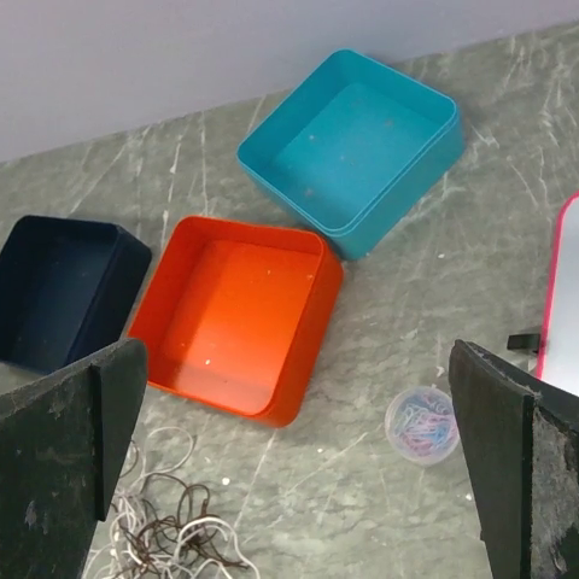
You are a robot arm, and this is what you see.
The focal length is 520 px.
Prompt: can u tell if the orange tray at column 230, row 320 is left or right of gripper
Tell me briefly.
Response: That's left.

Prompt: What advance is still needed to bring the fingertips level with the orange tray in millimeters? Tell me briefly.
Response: Around 256 millimetres to go.

